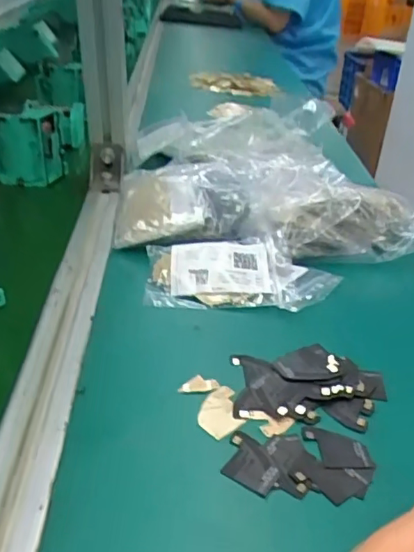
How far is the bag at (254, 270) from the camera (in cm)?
45.3
